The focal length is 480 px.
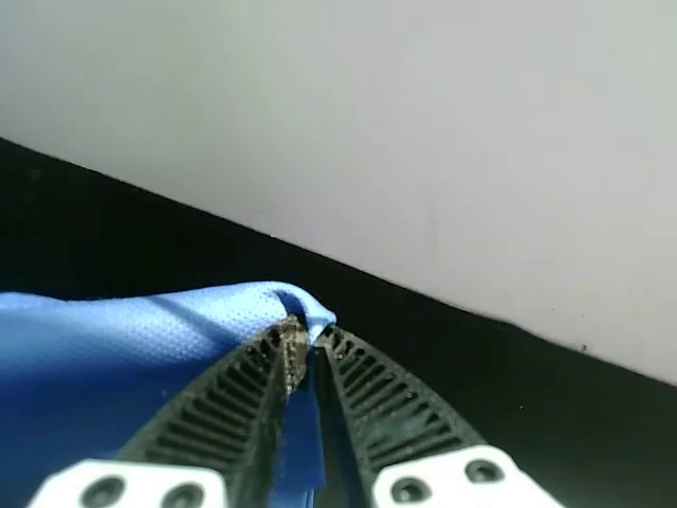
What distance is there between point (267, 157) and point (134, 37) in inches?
3.59

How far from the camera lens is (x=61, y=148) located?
10.90 inches

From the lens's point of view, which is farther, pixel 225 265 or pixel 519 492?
pixel 225 265

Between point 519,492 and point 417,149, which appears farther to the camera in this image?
point 417,149

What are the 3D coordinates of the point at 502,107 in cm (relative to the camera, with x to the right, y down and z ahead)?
(7.3, -7.1, 23.1)

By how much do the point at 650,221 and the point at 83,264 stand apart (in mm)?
289

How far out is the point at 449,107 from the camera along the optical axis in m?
0.235

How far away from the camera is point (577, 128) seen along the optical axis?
231 mm

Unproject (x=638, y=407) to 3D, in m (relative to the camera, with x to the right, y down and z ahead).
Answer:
(0.169, 0.090, 0.282)

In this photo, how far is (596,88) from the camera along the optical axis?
0.741 feet

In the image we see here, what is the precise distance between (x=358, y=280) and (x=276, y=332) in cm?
16.0

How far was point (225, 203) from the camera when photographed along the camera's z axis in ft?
0.914

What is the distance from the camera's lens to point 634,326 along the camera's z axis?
282 mm

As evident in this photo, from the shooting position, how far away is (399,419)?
91 mm

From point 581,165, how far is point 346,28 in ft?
0.437

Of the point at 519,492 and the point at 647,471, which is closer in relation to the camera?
the point at 519,492

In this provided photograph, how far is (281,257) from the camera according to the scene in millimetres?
276
